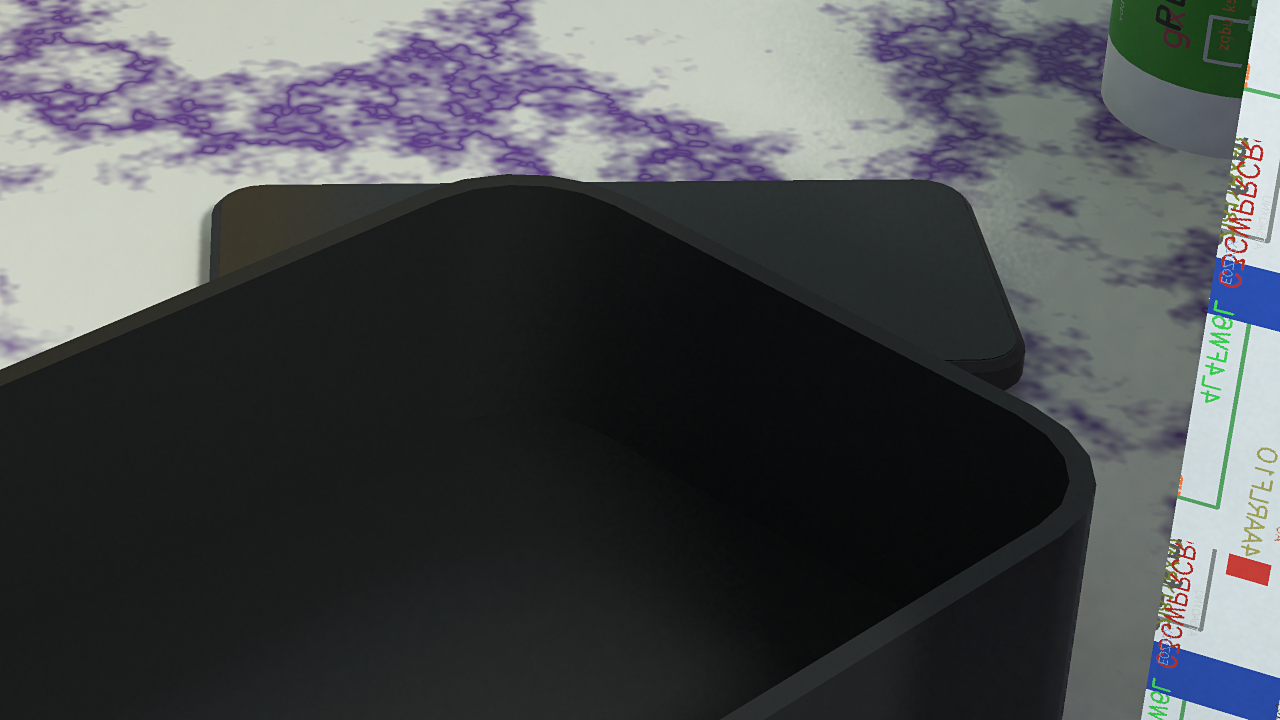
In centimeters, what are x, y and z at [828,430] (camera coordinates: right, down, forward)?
(3.2, 1.2, 52.7)

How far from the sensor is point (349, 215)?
24.65 inches

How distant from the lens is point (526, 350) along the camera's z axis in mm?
569

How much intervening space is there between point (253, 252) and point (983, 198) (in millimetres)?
158

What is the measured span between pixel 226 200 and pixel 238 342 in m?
0.11

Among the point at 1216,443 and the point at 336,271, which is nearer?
the point at 1216,443

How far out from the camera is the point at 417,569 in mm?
533

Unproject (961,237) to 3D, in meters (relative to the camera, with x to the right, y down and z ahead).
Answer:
(0.065, -0.025, 0.630)

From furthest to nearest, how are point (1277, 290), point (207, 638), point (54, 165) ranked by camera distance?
point (54, 165)
point (207, 638)
point (1277, 290)

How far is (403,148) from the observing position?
669mm

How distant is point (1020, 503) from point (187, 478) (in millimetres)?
141

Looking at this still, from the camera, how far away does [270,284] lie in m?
0.52

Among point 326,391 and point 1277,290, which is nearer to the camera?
point 1277,290

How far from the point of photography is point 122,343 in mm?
503

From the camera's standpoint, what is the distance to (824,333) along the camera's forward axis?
0.52 m

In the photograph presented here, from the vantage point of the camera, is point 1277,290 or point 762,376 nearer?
point 1277,290

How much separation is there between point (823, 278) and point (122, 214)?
0.15 meters

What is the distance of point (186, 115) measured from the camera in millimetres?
678

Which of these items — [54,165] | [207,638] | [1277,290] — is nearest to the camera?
[1277,290]

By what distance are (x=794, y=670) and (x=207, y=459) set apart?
106mm

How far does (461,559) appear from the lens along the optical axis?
1.757ft

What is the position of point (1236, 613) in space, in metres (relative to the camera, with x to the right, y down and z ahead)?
(0.071, 0.030, 0.369)

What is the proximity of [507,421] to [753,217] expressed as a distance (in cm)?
8.6
